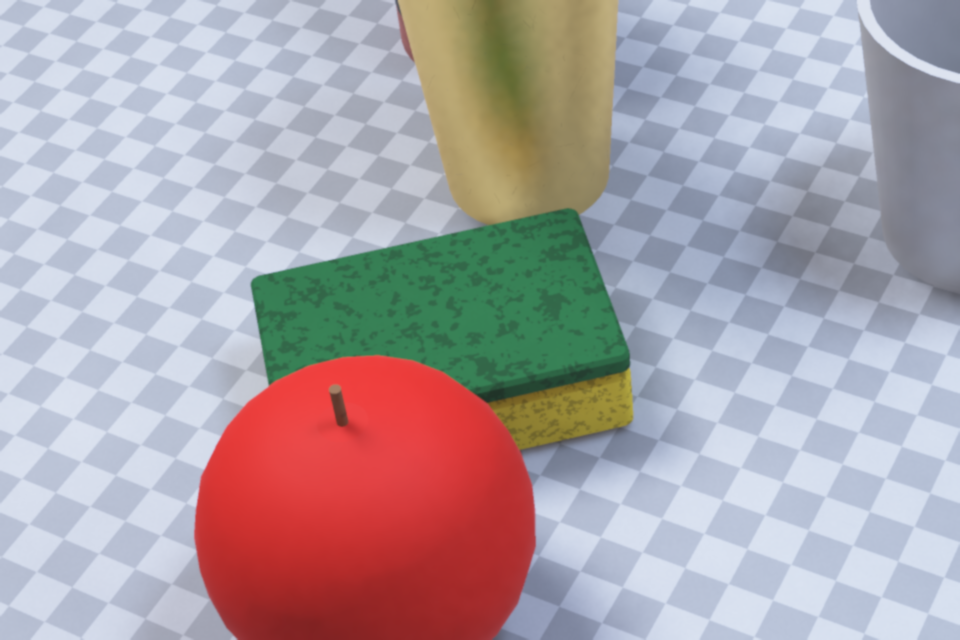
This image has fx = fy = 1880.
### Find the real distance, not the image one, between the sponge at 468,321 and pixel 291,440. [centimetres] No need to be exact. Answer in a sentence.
The actual distance between the sponge at 468,321 and pixel 291,440 is close to 9 centimeters.

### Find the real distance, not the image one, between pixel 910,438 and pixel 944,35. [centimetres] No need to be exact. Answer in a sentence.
The actual distance between pixel 910,438 and pixel 944,35 is close to 11 centimeters.

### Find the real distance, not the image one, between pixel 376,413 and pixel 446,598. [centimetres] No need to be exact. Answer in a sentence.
The actual distance between pixel 376,413 and pixel 446,598 is close to 4 centimeters.

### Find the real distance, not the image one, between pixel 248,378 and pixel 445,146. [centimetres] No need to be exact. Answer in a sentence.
The actual distance between pixel 248,378 and pixel 445,146 is close to 8 centimeters.

